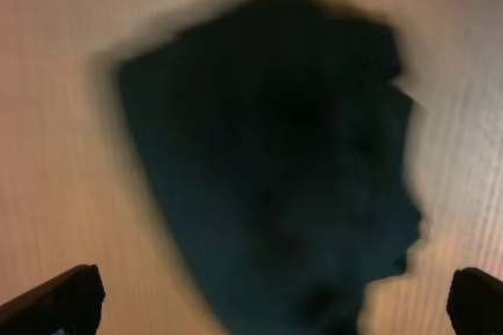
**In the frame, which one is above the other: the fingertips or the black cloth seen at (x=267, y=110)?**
the black cloth seen at (x=267, y=110)

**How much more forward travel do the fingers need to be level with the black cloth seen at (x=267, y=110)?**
about 9.7 cm

